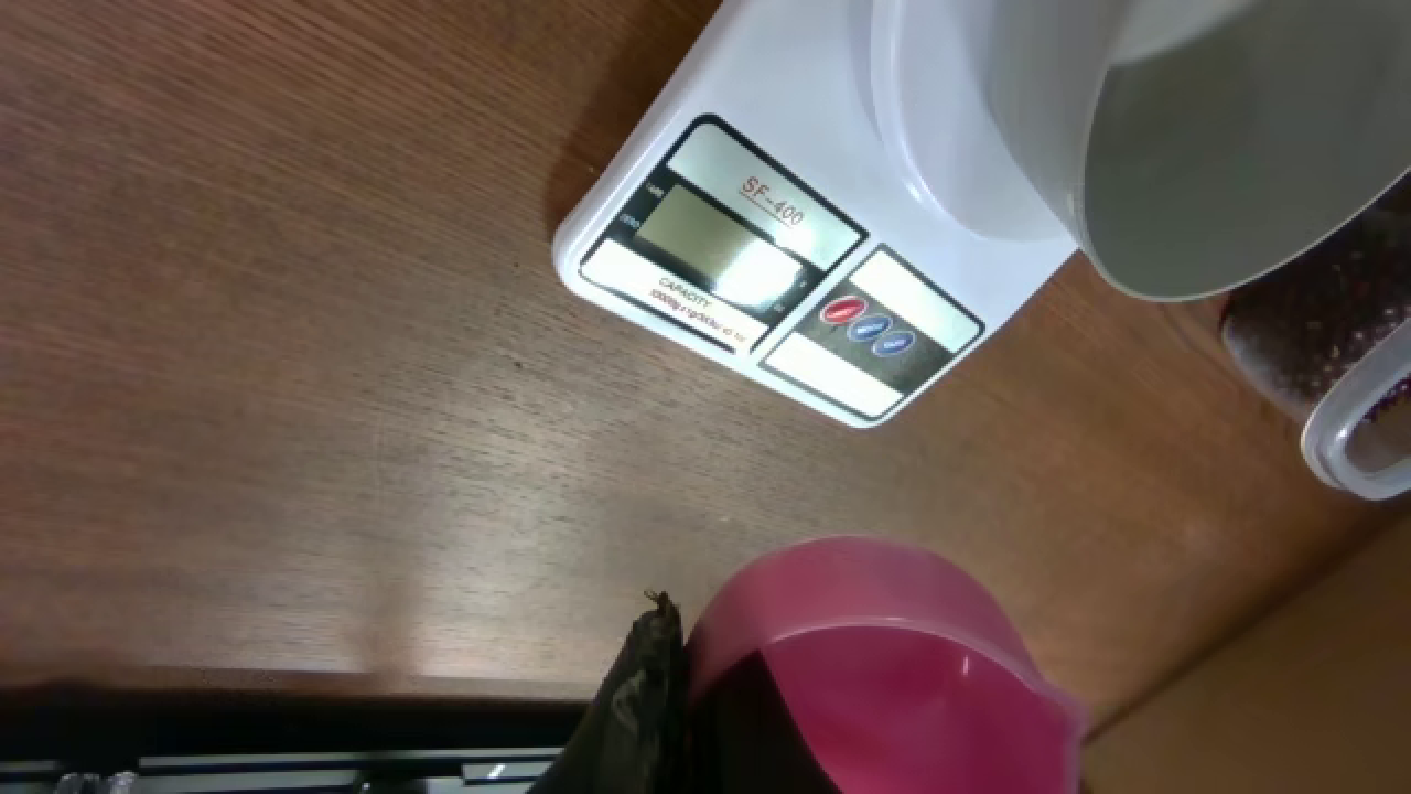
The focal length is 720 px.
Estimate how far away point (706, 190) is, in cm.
18.7
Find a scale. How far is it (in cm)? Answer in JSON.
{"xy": [841, 206], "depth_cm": 20.3}
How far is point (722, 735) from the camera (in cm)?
6.4
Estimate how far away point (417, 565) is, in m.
0.266
